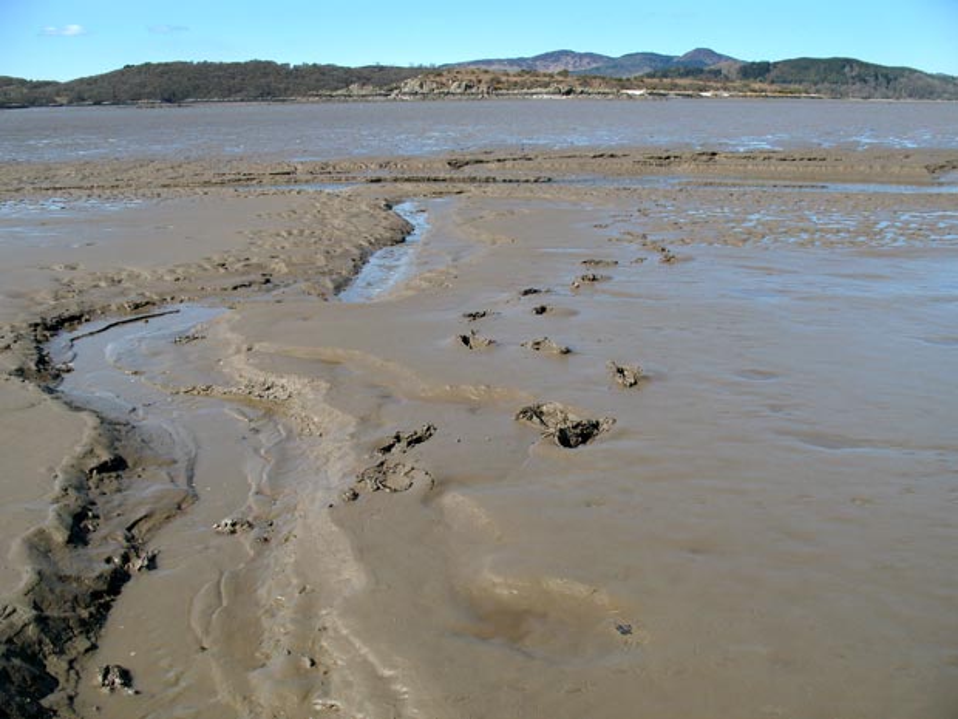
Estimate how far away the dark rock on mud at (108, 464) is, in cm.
472.3
